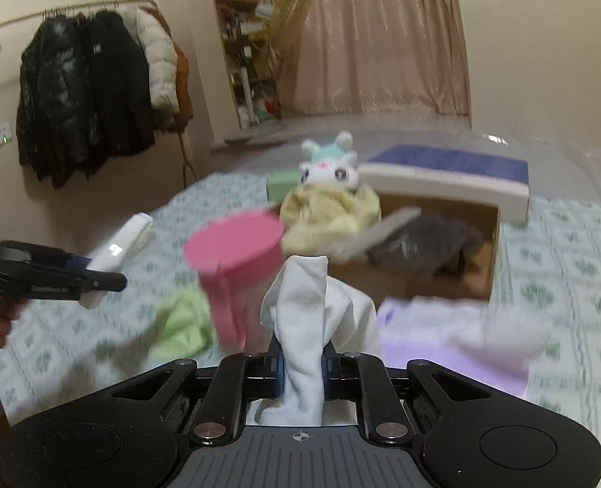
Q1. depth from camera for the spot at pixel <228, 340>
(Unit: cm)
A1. 25.0 centimeters.

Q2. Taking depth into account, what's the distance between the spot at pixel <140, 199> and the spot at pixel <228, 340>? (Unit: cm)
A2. 150.4 centimeters.

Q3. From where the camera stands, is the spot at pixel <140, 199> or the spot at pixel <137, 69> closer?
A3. The spot at pixel <137, 69>.

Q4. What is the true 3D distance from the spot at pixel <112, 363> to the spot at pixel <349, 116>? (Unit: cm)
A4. 196.4 centimeters.

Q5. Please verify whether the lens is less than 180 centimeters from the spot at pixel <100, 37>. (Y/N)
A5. Y.

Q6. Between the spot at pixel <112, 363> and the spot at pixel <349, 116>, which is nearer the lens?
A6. The spot at pixel <112, 363>.

